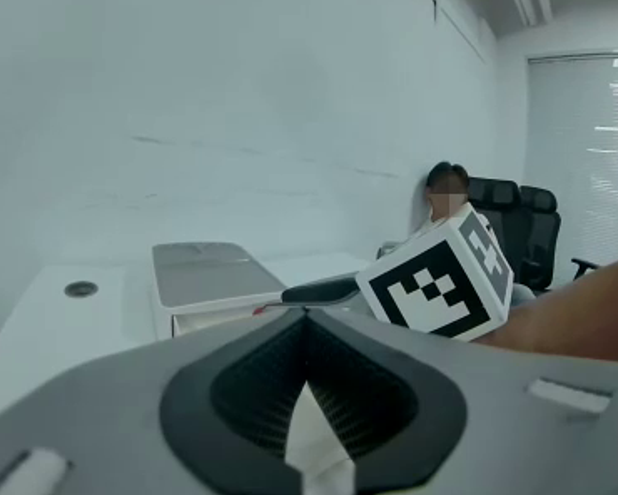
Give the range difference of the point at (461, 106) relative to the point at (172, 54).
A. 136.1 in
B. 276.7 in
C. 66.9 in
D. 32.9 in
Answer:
D. 32.9 in
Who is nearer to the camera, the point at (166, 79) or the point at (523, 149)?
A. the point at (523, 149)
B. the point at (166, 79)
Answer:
B. the point at (166, 79)
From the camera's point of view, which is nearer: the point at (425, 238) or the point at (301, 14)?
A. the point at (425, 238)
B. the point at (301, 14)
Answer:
A. the point at (425, 238)
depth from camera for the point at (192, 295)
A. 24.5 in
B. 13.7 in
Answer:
B. 13.7 in
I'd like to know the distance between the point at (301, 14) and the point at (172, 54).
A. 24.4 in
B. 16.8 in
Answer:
B. 16.8 in
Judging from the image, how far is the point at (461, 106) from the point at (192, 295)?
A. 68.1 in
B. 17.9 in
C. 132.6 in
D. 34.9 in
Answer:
A. 68.1 in
